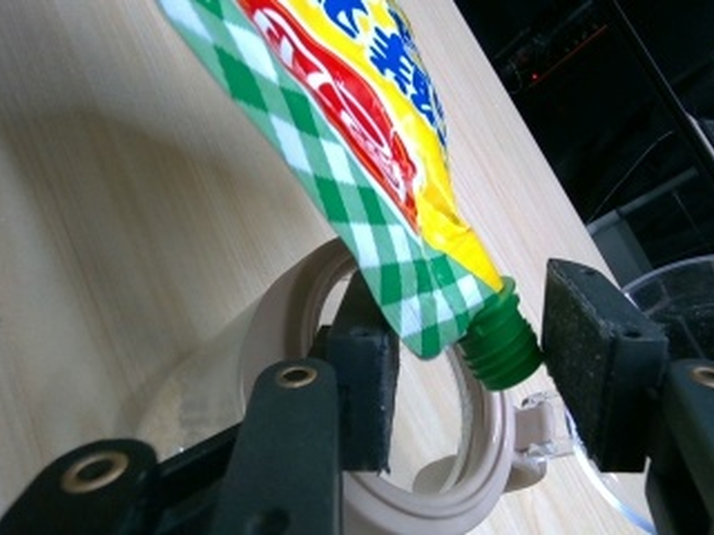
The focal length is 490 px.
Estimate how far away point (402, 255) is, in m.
0.080
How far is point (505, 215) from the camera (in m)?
0.434
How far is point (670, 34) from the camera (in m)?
1.562
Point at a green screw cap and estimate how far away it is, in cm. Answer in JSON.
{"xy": [498, 342], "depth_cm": 9.4}
